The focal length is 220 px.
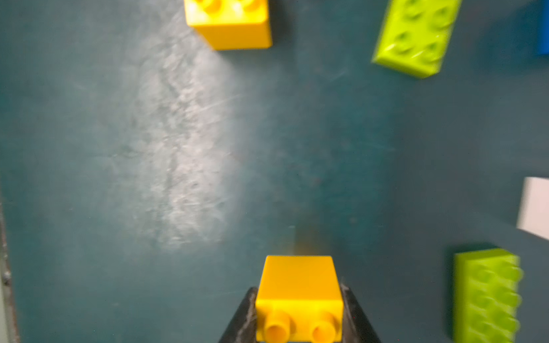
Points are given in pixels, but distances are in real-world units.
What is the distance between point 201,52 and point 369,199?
0.415 feet

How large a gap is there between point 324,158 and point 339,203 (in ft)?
0.09

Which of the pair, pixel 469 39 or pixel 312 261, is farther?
pixel 469 39

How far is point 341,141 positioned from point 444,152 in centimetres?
6.7

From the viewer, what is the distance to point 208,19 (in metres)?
0.10

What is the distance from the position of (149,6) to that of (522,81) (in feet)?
0.73

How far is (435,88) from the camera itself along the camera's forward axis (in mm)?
130

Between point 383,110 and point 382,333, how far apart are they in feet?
0.46

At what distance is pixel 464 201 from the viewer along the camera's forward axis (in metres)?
0.14

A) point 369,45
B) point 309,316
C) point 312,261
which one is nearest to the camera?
point 309,316

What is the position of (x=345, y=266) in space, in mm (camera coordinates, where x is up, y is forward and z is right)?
(-57, 141, 46)

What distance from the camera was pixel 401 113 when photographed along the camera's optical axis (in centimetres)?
13.1

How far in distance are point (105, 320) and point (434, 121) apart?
0.765ft

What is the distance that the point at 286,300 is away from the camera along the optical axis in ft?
0.26

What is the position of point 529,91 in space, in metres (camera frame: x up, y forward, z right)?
(0.047, 0.131, 0.162)

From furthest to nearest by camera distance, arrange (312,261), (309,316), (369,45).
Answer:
(369,45) → (312,261) → (309,316)

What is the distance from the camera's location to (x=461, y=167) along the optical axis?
0.14 meters

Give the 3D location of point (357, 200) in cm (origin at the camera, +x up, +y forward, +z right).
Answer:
(-1.7, 13.6, 5.2)

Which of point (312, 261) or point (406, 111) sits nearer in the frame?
point (312, 261)

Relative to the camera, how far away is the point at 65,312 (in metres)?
0.14

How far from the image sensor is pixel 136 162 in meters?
0.13

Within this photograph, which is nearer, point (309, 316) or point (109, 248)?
point (309, 316)

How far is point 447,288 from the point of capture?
14.4 centimetres
